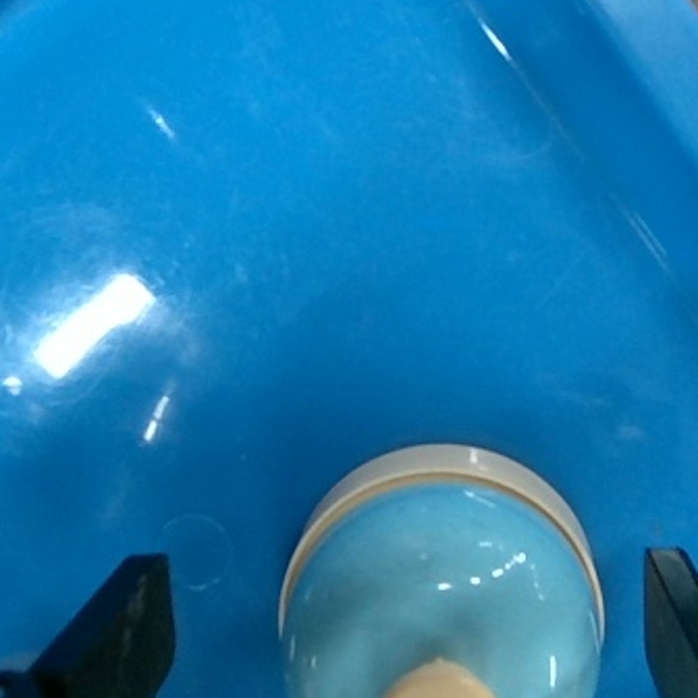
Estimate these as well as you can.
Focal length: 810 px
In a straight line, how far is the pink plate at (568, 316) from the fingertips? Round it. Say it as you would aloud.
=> No pink plate in view
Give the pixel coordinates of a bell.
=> (439, 601)
